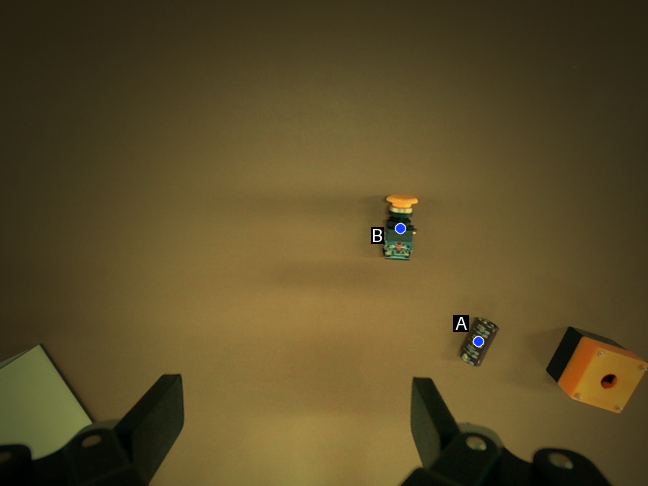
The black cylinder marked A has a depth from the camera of 53.5 centimetres.
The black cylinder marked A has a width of 3.2 centimetres.
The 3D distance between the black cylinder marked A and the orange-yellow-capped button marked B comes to 19.6 centimetres.
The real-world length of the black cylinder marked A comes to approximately 6.5 centimetres.
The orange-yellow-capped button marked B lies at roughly 49.5 centimetres from the camera.
